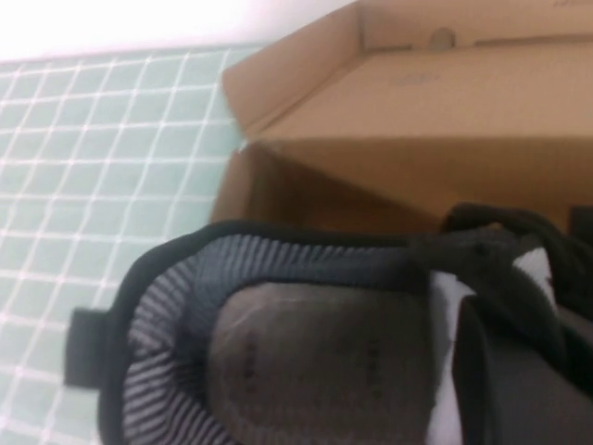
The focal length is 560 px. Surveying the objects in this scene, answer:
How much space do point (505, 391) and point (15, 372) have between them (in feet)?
1.758

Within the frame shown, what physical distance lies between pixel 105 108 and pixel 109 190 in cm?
14.4

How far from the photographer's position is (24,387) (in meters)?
0.504

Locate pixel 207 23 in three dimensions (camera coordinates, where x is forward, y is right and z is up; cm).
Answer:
(52.7, -8.2, 19.7)

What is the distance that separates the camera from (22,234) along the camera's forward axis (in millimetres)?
625

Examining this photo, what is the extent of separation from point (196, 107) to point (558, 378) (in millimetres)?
580

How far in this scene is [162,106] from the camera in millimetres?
640

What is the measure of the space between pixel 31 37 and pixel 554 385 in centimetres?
68.8

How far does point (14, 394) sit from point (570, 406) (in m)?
0.531

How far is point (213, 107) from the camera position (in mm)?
612

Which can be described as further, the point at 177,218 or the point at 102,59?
the point at 102,59

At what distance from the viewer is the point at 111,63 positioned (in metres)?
0.655

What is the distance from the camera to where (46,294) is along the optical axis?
21.97 inches

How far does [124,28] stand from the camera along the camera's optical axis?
0.567 m

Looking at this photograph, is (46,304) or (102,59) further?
(102,59)

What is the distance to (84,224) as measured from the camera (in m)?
0.595

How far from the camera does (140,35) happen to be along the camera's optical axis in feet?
1.866

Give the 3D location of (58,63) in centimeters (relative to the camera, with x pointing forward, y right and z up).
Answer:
(69.9, -29.0, 21.1)

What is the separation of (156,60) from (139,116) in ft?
0.236

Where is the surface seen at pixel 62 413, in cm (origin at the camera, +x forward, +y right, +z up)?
(47.3, -19.4, -14.9)
